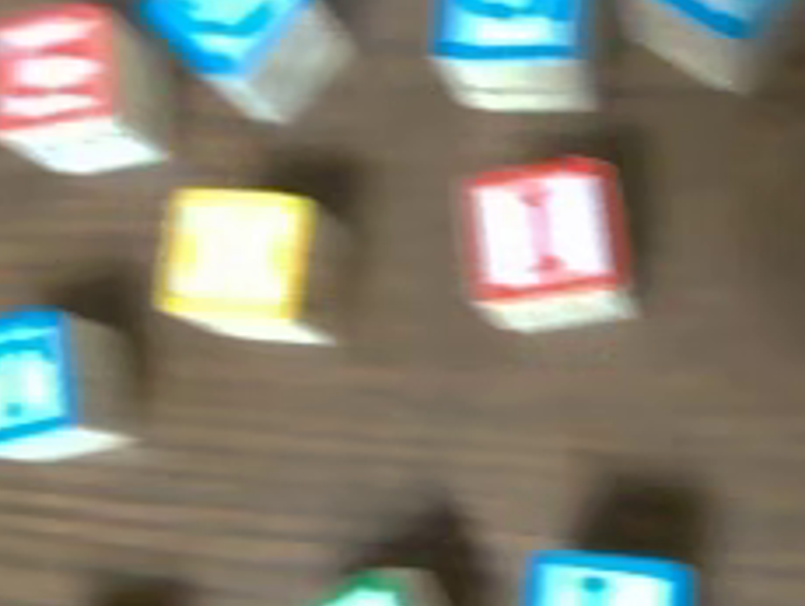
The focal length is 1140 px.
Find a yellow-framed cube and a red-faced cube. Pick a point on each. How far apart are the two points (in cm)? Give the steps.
Yellow-framed cube: pixel (243, 281), depth ~ 26.2 cm
Red-faced cube: pixel (547, 222), depth ~ 24.7 cm
Gap across the image ~ 7.0 cm
Depth gap = 26.2 - 24.7 = 1.5 cm
Straight-line distance = sqrt(gap across the image**2 + depth gap**2) = sqrt(7.0**2 + 1.5**2) = 7.2 cm
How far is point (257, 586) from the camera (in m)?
0.28
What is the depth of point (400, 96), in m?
0.29
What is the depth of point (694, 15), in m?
0.24
